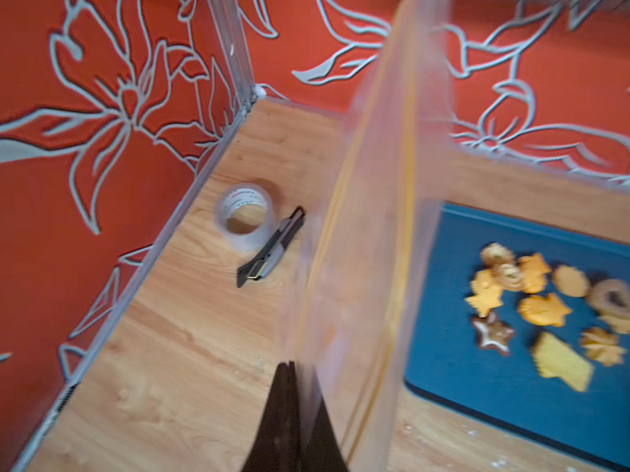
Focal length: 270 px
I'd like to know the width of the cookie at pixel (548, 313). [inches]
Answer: Approximately 1.5 inches.
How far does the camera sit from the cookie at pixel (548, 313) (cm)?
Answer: Approximately 34.0 centimetres.
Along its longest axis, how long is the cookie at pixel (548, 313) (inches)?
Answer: Approximately 2.7 inches.
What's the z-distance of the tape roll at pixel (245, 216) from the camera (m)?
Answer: Approximately 0.452 metres.
